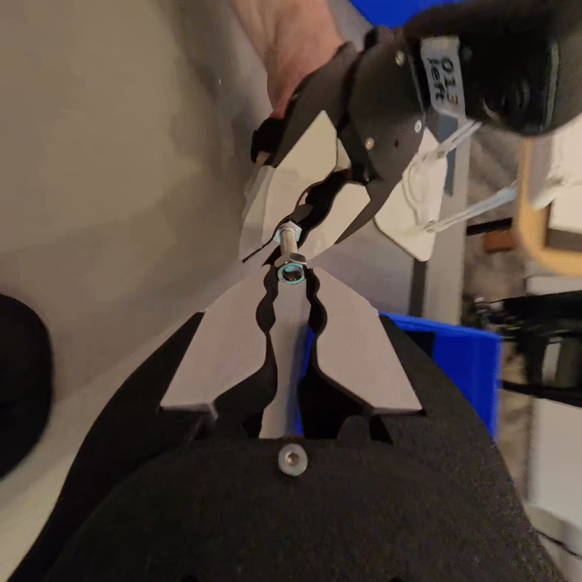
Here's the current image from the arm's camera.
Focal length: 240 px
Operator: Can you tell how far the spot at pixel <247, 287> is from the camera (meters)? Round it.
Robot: 0.11 m
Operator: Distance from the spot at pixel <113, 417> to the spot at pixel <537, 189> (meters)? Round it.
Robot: 0.35 m
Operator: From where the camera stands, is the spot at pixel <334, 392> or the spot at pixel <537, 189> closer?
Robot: The spot at pixel <334, 392>
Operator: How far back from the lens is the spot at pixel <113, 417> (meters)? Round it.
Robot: 0.06 m
